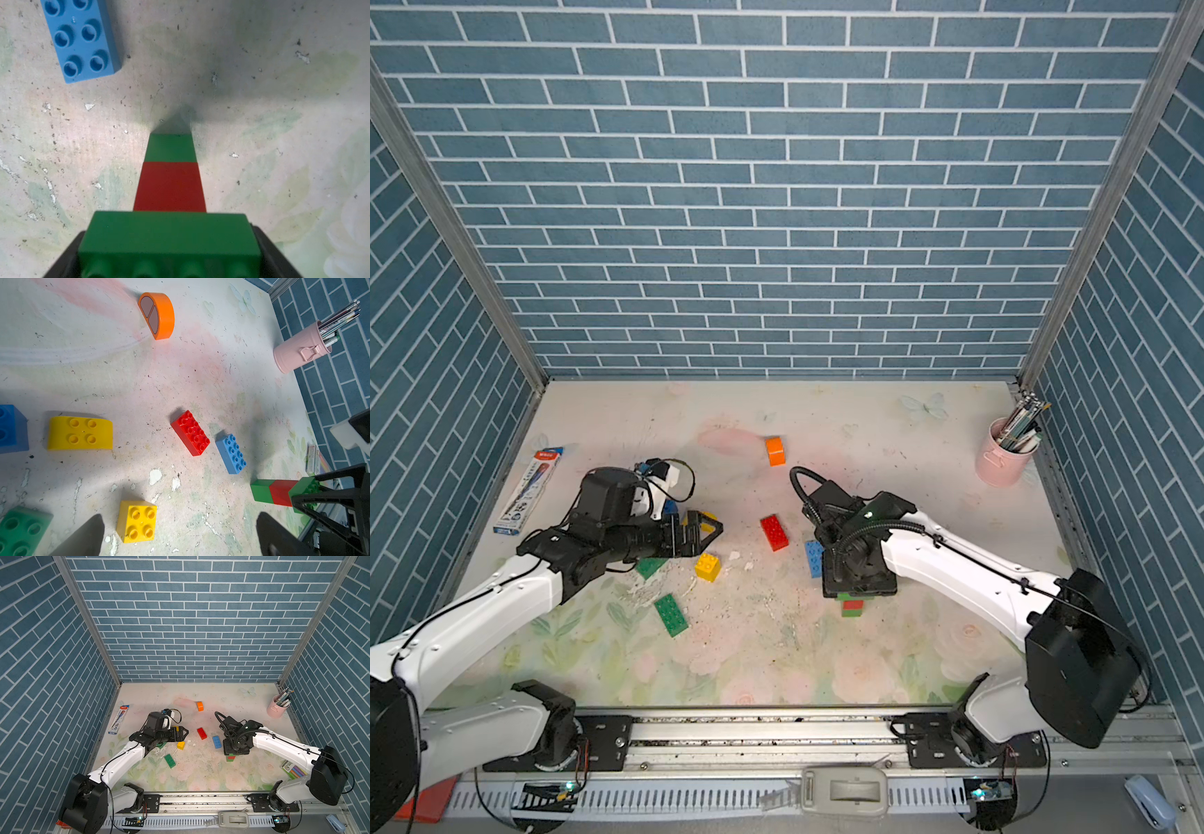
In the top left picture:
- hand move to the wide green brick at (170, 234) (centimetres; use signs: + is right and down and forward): [0.2, -1.8, -1.2]
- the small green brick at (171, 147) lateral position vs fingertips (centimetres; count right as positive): 0.4
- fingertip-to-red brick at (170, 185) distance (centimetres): 2.5
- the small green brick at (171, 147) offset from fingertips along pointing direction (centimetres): 6.1
